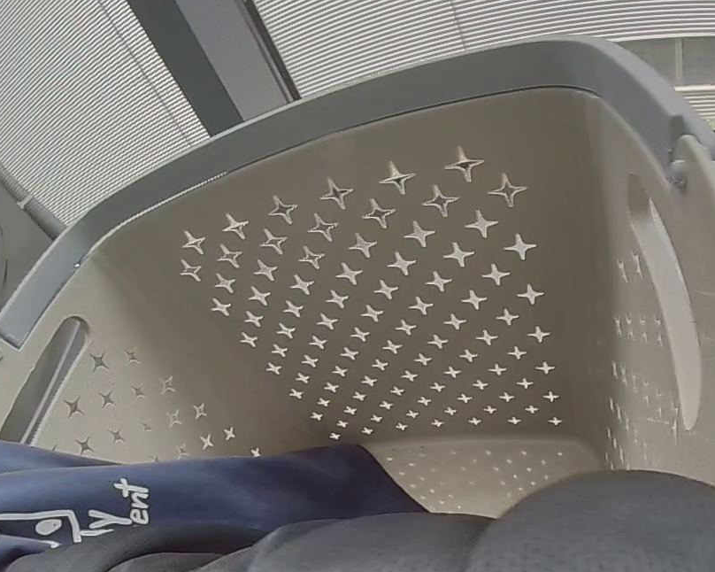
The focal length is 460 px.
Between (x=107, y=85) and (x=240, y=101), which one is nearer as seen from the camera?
(x=240, y=101)

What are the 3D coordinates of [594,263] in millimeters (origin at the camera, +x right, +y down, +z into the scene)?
(129, -18, 239)

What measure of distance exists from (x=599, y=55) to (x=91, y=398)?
1.198 ft

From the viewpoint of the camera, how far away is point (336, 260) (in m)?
0.328

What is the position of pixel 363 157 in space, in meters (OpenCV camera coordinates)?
(0.002, -0.073, 0.271)

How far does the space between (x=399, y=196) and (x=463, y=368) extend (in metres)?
0.164

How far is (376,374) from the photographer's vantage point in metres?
0.404

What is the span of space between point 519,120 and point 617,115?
66 mm

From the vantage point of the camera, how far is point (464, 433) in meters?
0.431

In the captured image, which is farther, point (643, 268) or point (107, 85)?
point (107, 85)

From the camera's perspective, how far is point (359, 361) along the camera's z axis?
399 millimetres

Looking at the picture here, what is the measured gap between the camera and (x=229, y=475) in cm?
28.6

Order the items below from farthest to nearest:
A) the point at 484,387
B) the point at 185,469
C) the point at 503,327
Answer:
the point at 484,387 → the point at 503,327 → the point at 185,469

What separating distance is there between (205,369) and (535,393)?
0.286 meters

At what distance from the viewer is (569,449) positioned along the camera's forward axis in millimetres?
375

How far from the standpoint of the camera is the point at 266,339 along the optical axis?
39.9cm

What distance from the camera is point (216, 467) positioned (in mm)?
283

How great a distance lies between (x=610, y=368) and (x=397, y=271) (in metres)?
0.156

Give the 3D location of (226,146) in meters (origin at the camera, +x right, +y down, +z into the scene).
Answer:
(-0.080, -0.086, 0.291)

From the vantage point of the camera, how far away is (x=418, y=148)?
25.8 centimetres

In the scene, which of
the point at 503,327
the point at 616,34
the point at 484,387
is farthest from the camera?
the point at 616,34

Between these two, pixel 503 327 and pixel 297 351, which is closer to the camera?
pixel 503 327

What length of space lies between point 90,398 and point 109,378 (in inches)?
0.83
